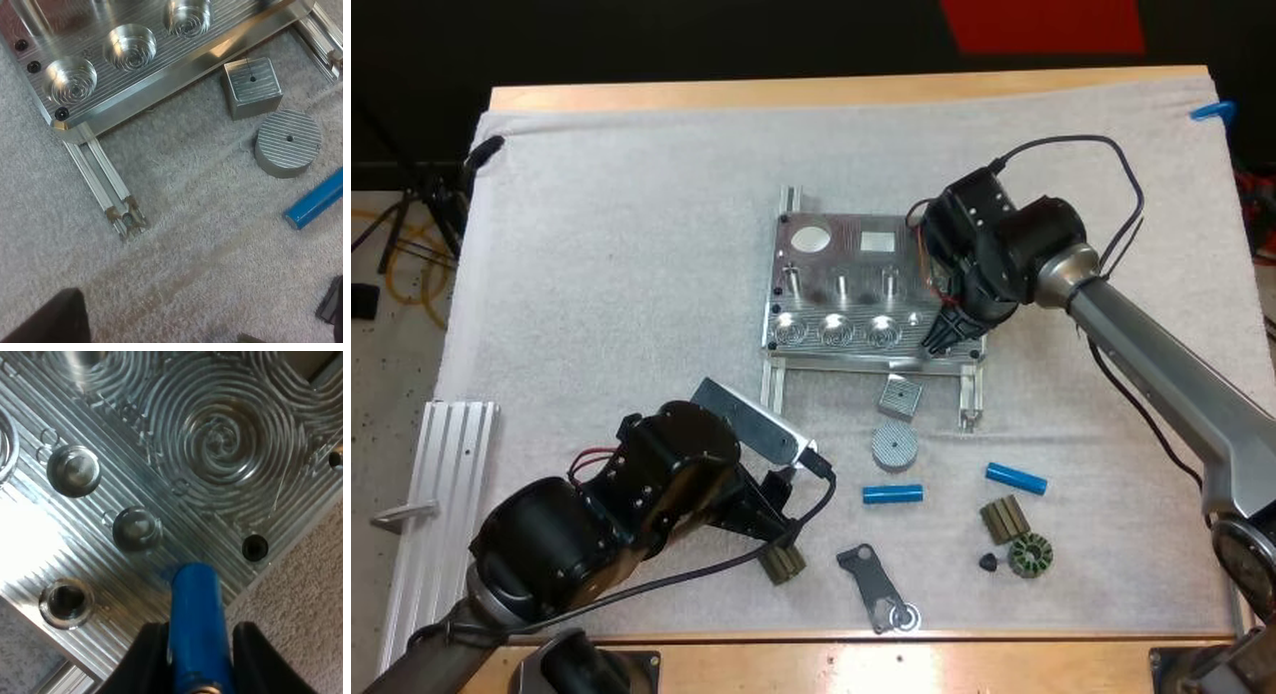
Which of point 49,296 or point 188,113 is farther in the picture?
point 188,113

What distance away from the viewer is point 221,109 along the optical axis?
0.381m

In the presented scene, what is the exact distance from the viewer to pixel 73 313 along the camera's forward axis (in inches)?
3.48

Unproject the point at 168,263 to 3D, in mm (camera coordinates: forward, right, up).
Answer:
(344, -3, -73)

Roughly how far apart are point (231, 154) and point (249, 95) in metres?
0.051

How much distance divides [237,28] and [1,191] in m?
0.234

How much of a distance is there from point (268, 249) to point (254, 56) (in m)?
0.174

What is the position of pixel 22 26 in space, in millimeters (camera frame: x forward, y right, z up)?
(350, -115, 113)

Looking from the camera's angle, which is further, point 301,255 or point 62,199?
point 62,199

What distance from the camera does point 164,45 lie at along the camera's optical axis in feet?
1.113

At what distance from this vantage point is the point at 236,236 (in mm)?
346

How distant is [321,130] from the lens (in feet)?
1.208

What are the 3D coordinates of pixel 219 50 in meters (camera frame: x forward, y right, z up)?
(0.349, 0.038, 0.096)

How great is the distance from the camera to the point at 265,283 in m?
0.333

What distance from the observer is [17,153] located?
0.383 meters

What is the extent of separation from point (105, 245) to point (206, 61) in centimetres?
16.9

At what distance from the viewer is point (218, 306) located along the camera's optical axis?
331mm

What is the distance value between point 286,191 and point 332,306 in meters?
0.094

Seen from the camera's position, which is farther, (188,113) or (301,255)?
(188,113)

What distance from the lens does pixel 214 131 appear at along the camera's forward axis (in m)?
0.375

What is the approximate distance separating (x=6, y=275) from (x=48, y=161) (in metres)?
0.098
